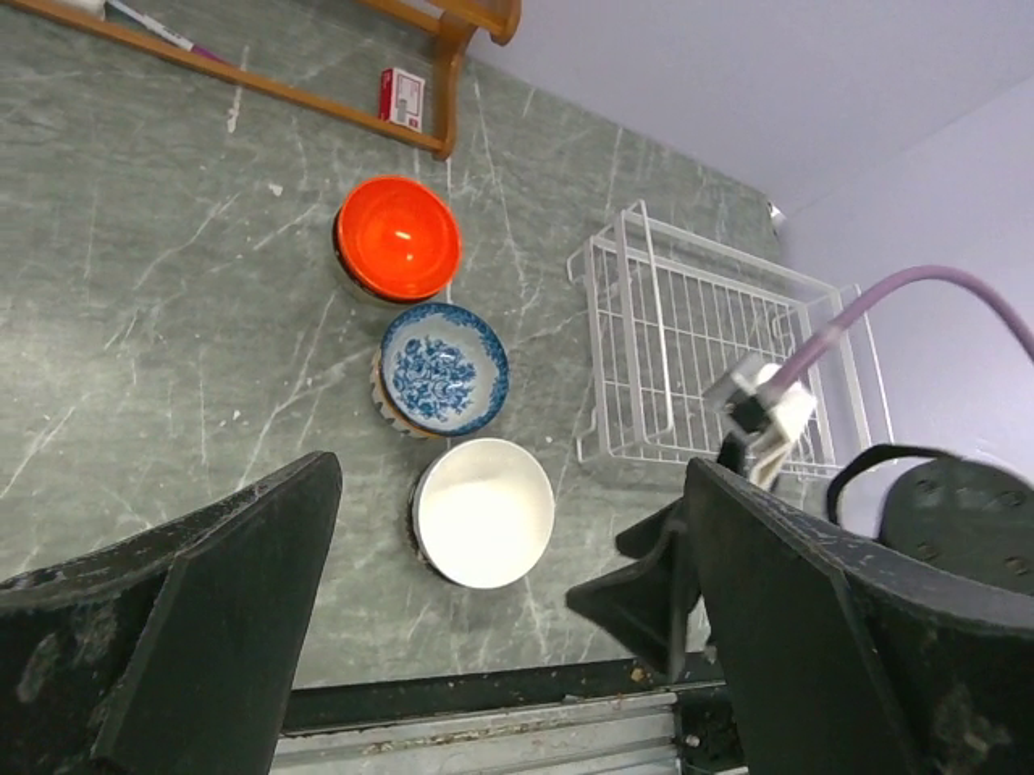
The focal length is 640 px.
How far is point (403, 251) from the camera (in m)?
0.581
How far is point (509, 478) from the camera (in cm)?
54.6
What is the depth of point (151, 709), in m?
0.077
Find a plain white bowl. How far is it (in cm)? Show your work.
Location: (482, 499)
Edges: (483, 439), (483, 588)
Apparent size = 588 − 439 = 149 px
Real size ≈ 11.7 cm
Distance = focal length × real size / apparent size = 640 × 11.7 / 149 = 50.3 cm
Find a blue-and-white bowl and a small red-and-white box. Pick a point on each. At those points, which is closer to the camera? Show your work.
Blue-and-white bowl: at (440, 378), depth ≈ 59.1 cm
Small red-and-white box: at (399, 87), depth ≈ 67.4 cm
Depths: 59.1 < 67.4
Answer: blue-and-white bowl
